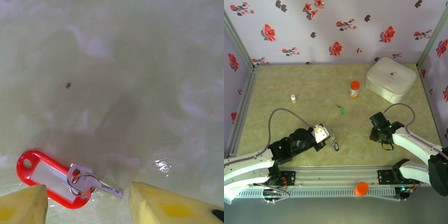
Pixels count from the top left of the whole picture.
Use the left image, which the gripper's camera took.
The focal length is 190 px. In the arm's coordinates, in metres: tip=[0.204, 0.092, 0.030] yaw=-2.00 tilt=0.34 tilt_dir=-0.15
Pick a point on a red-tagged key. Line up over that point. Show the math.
Red-tagged key: pixel (54, 174)
Going straight down, the gripper lands at: (91, 174)
Gap right in the image ~ -0.022 m
Gap up in the image ~ 0.001 m
Image right, in the arm's axes = (cos(yaw), sin(yaw)) = (cos(-2.00), sin(-2.00)) = (-0.416, -0.909)
Image up, in the arm's axes = (-sin(yaw), cos(yaw)) = (0.909, -0.416)
Move = gap right * image right + gap up * image up = -0.022 * (-0.416, -0.909) + 0.001 * (0.909, -0.416) = (0.010, 0.020) m
Target = tip + move = (0.204, 0.092) + (0.010, 0.020) = (0.214, 0.112) m
Length of the move = sqrt(0.010**2 + 0.020**2) = 0.022 m
Lined up to begin with (within 0.02 m)? 0.022 >= 0.02, so no
